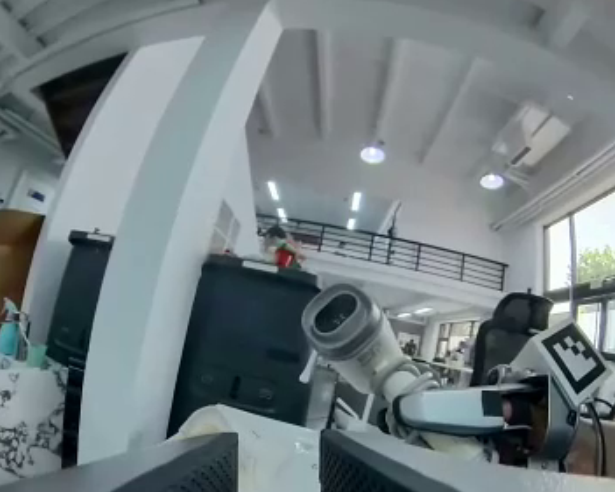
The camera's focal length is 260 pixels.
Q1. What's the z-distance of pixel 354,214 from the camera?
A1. I'd say 286.7 in.

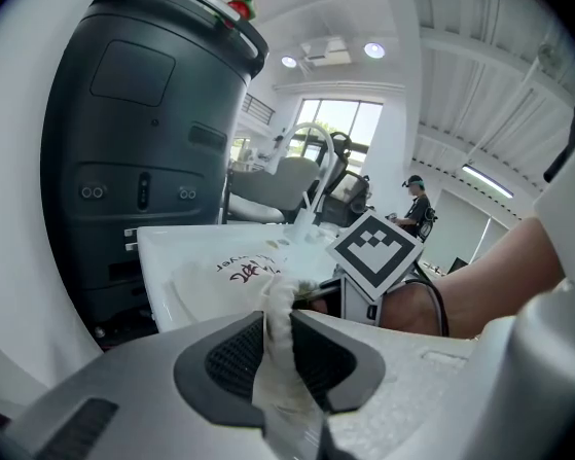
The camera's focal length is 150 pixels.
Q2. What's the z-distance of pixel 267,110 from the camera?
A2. I'd say 229.5 in.

